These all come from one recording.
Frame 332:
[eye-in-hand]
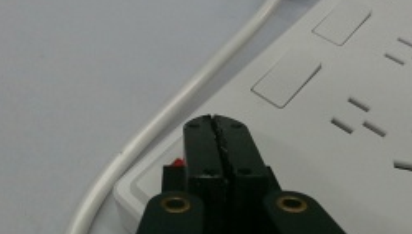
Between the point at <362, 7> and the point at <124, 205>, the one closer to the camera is the point at <124, 205>.
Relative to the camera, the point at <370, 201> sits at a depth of 11.1 cm.
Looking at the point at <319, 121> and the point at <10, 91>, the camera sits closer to the point at <319, 121>.
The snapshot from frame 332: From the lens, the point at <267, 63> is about 14.2 cm away.
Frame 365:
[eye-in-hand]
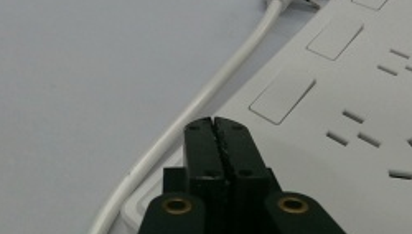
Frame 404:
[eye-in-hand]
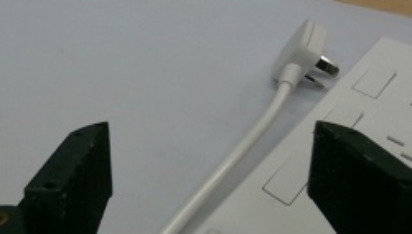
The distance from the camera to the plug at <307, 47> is 21.8 cm.
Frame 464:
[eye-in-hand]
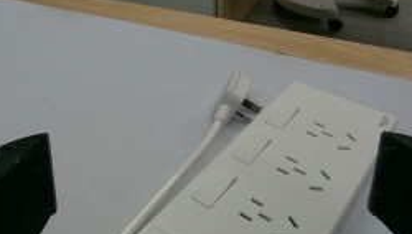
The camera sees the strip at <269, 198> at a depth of 21.7 cm.
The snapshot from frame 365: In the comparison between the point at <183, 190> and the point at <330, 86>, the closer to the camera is the point at <183, 190>.
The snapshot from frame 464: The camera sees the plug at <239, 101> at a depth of 28.6 cm.
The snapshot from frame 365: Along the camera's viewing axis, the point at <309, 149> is 12.9 cm out.
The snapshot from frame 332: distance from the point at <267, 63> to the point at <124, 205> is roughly 7.7 cm
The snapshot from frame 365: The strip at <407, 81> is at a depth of 14.8 cm.
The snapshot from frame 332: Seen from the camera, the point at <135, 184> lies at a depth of 10.9 cm.
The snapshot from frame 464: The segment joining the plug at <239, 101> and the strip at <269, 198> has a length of 9.3 cm.
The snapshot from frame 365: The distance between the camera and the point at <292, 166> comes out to 12.4 cm.
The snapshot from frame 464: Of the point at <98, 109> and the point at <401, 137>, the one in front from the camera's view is the point at <401, 137>.
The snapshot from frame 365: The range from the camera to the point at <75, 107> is 17.4 cm.
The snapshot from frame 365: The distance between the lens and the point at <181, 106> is 17.4 cm.
